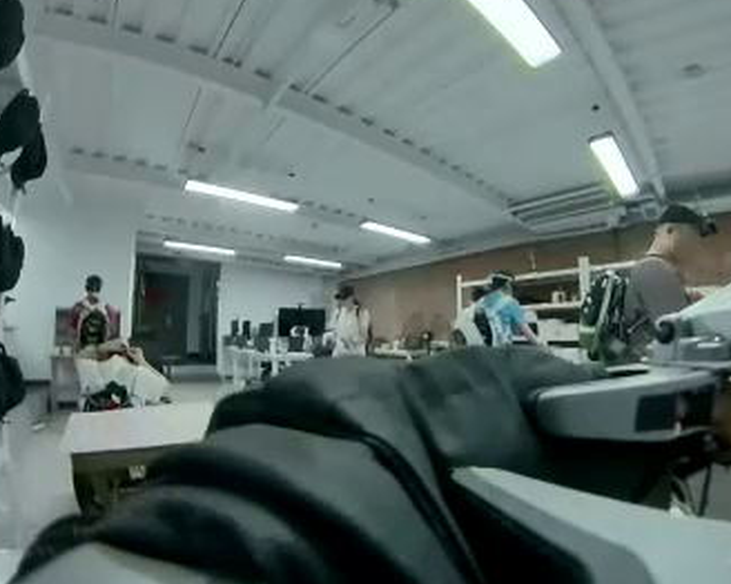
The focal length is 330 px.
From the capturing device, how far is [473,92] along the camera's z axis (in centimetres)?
226.2

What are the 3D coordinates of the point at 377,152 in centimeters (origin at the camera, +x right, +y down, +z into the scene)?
(8.7, -127.6, 296.6)

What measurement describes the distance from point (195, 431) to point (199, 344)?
4.298 m

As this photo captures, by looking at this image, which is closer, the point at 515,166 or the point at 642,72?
the point at 642,72

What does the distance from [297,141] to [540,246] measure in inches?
129.57

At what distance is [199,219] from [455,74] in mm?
4173

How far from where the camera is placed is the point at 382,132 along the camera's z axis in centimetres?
288.6

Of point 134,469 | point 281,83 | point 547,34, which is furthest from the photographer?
point 281,83

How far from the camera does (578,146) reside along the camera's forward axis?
268.4cm

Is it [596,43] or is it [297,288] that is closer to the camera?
[596,43]

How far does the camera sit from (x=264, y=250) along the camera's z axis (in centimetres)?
507.2

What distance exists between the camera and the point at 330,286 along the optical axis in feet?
18.400

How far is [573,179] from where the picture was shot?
3.334 meters

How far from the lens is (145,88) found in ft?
7.435

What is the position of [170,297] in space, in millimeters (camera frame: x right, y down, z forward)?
(-3010, 69, 4975)

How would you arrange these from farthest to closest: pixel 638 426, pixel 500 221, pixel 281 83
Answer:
pixel 500 221, pixel 281 83, pixel 638 426

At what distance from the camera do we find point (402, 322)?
499.0 centimetres

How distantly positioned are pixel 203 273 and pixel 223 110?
310.8 centimetres

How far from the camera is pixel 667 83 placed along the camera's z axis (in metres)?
1.629

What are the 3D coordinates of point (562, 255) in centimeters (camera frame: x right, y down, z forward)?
(257.0, -50.9, 391.3)

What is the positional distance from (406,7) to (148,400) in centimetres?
269.1

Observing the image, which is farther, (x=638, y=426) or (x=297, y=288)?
(x=297, y=288)

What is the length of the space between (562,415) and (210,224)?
5.522m
